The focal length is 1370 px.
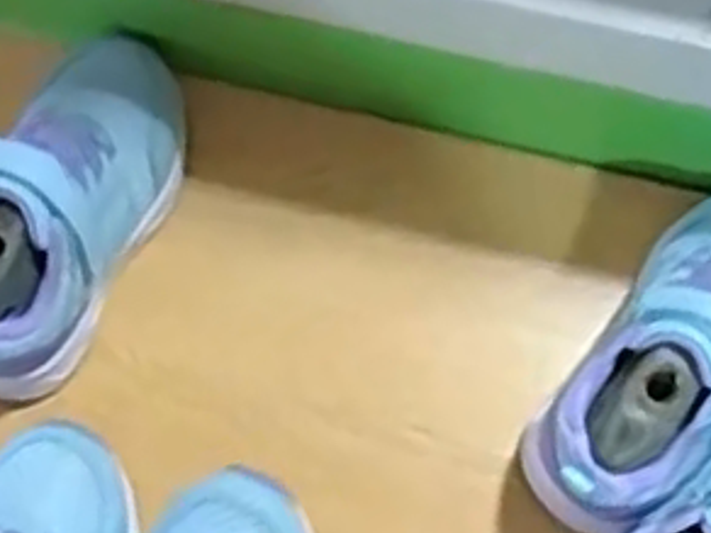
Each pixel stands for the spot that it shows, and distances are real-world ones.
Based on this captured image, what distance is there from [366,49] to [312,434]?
16.3 cm

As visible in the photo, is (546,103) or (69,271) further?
(546,103)

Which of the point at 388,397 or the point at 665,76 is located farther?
the point at 388,397

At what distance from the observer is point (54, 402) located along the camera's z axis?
55.8 cm

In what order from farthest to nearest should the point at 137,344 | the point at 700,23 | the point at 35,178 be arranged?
the point at 137,344 → the point at 35,178 → the point at 700,23

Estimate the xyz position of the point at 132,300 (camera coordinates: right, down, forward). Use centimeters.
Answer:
(-9.3, 1.4, 57.0)

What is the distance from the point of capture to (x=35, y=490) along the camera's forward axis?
0.522m

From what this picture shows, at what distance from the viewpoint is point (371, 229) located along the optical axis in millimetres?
590

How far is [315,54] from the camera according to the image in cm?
58.0

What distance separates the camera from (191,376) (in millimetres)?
565

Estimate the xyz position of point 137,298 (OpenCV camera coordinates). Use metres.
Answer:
(-0.091, 0.013, 0.571)

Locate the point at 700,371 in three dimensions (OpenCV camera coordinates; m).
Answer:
(0.122, 0.037, 0.486)

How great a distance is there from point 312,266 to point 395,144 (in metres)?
0.065

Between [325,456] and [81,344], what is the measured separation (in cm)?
10.8

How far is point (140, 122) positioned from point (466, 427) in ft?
0.599

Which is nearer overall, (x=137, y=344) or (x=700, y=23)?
(x=700, y=23)

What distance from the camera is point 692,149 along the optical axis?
571 millimetres

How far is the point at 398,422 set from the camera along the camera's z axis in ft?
1.839

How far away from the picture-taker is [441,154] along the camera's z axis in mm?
595

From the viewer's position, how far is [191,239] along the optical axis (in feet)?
1.902

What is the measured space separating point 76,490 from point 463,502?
15.2 cm

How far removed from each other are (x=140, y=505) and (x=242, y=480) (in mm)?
50

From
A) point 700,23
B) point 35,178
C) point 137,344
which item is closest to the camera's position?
point 700,23
